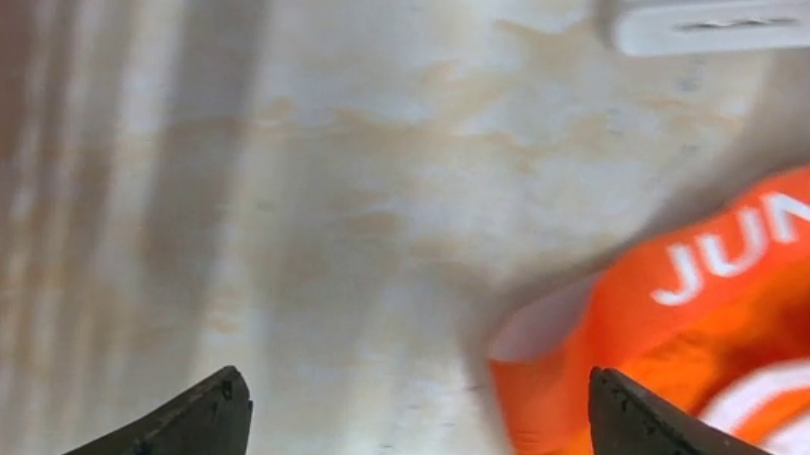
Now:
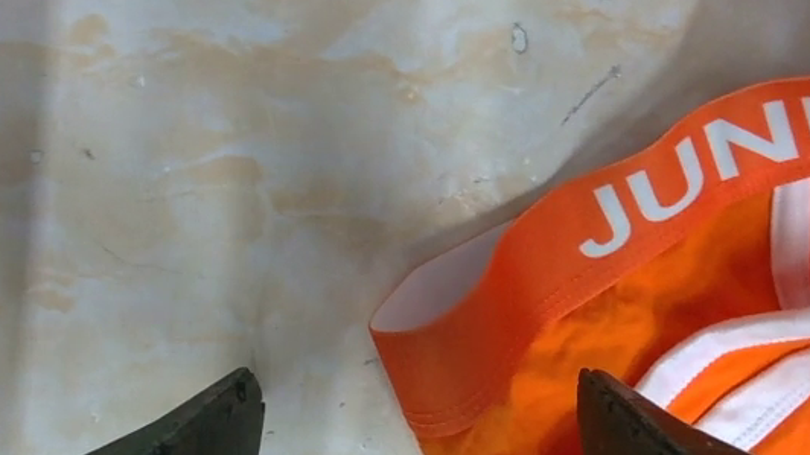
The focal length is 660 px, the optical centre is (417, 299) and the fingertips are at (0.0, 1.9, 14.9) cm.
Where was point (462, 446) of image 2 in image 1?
out of view
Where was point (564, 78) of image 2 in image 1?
[648, 154]
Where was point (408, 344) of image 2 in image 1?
[513, 373]
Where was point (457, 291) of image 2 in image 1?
[554, 329]
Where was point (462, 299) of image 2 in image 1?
[557, 336]
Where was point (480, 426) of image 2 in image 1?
[572, 446]
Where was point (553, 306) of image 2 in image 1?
[631, 345]
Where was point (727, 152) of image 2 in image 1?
[784, 220]
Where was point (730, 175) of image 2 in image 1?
[786, 240]
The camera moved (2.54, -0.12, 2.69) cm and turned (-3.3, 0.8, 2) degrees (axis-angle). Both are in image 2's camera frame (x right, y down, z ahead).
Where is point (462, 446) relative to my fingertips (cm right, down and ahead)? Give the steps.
Match in image 1: out of view, so can't triangulate
Depth by eye ~ 15.0 cm
Right of the camera = (x - centre x) * depth / focal length = (462 - 417) * 15.0 / 660 = 1.0 cm
Down from the camera = (y - centre y) * depth / focal length = (446 - 299) * 15.0 / 660 = 3.3 cm
Offset = (right, down, depth) - fingertips = (1.0, 3.3, 15.0) - (0.0, 1.9, 14.9) = (1.0, 1.4, 0.1) cm
Between the fingers? yes
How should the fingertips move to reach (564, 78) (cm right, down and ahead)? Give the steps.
Match in image 1: (648, 154)
Lens distortion: small
Corrected for the turn = (648, 154) rotated by (3.3, -0.8, -2) degrees = (635, 106)
Shift in x = 635 - 564 = 71 px
Pixels from centre = 635 - 417 = 218 px
Depth = (focal length * move right - pixels from centre * move ahead) / shift = (660 * 2.54 - 218 * 2.69) / 71 = (1676.4 - 586.42) / 71 = 1089.98 / 71 = 15.4 cm
Right of the camera = (x - centre x) * depth / focal length = (564 - 417) * 15.4 / 660 = 3.4 cm
Down from the camera = (y - centre y) * depth / focal length = (78 - 299) * 15.4 / 660 = -5.2 cm
Offset = (right, down, depth) - fingertips = (3.4, -5.2, 15.4) - (0.0, 1.9, 14.9) = (3.4, -7.1, 0.5) cm
Between the fingers? no
